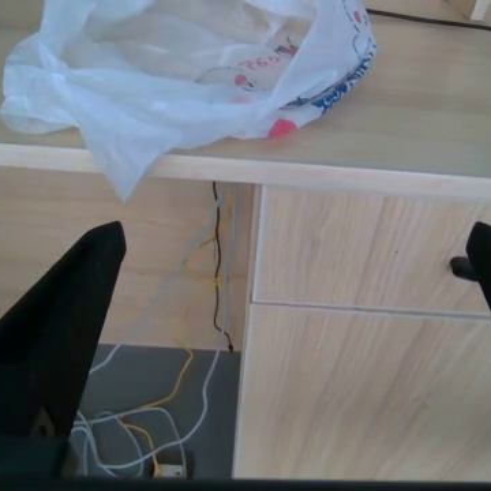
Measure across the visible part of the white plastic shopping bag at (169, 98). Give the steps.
Actual size ≈ 23.4 cm
Opposite edges: (6, 98), (338, 98)
Apparent size = 338 - 6 = 332 px
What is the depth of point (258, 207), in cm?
34.1
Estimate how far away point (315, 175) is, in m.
0.31
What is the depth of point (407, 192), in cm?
32.2
